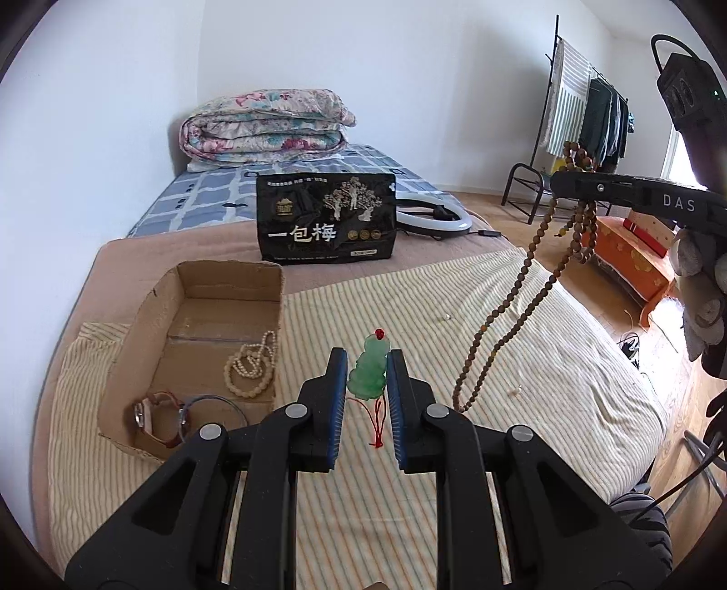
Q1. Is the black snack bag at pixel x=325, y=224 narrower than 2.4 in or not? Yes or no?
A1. no

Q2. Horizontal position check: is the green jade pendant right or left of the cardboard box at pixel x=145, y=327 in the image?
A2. right

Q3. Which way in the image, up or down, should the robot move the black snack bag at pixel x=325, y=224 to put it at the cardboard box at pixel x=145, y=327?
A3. down

